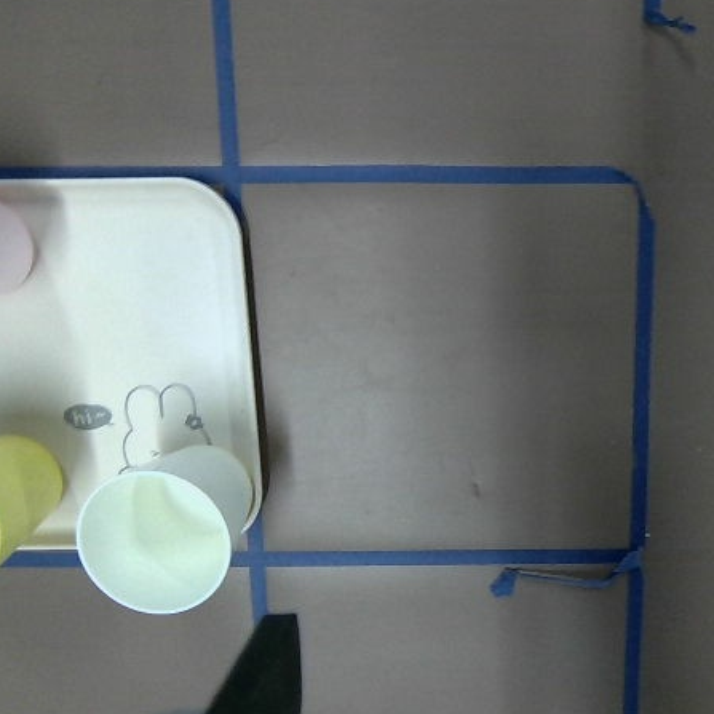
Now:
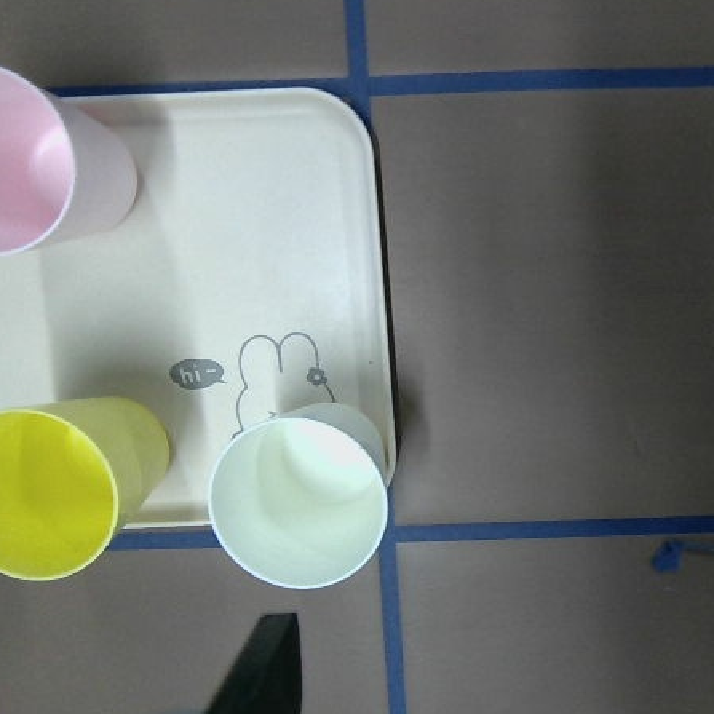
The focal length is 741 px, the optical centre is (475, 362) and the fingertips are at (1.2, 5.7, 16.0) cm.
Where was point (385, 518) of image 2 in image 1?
[231, 554]
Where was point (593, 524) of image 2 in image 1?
[439, 554]
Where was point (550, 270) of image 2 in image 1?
[399, 337]
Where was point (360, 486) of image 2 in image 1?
[213, 525]
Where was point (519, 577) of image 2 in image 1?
[374, 599]
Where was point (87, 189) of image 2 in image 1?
out of view
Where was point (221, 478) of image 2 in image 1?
[90, 517]
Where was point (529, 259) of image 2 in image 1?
[381, 327]
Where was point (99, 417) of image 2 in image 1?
out of view
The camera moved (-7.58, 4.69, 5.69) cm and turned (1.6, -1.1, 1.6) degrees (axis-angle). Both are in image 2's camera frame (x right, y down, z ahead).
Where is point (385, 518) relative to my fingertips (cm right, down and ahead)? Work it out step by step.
Same point in image 1: (231, 554)
Lens distortion: small
Corrected for the turn = (231, 554) rotated by (-1.6, 1.1, -1.6) degrees = (251, 582)
Disparity in x = 251 - 385 = -134 px
Pixels from centre = 251 - 475 = -224 px
Depth = (focal length * move right - pixels from centre * move ahead) / disparity = (741 * (-7.58) - (-224) * 5.69) / (-134) = (-5616.78 - (-1274.56)) / (-134) = -4342.22 / (-134) = 32.4 cm
Right of the camera = (x - centre x) * depth / focal length = (385 - 475) * 32.4 / 741 = -3.9 cm
Down from the camera = (y - centre y) * depth / focal length = (518 - 362) * 32.4 / 741 = 6.8 cm
Offset = (right, down, depth) - fingertips = (-3.9, 6.8, 32.4) - (1.2, 5.7, 16.0) = (-5.1, 1.1, 16.4) cm
Would closing now pinch that exact spot? no
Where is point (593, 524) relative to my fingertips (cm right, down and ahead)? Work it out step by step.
Same point in image 1: (439, 554)
Lens distortion: small
Corrected for the turn = (439, 554) rotated by (-1.6, 1.1, -1.6) degrees = (459, 577)
Disparity in x = 459 - 593 = -134 px
Pixels from centre = 459 - 475 = -16 px
Depth = (focal length * move right - pixels from centre * move ahead) / disparity = (741 * (-7.58) - (-16) * 5.69) / (-134) = (-5616.78 - (-91.04)) / (-134) = -5525.74 / (-134) = 41.2 cm
Right of the camera = (x - centre x) * depth / focal length = (593 - 475) * 41.2 / 741 = 6.6 cm
Down from the camera = (y - centre y) * depth / focal length = (524 - 362) * 41.2 / 741 = 9.0 cm
Offset = (right, down, depth) - fingertips = (6.6, 9.0, 41.2) - (1.2, 5.7, 16.0) = (5.4, 3.3, 25.2) cm
Would closing now pinch that exact spot? no
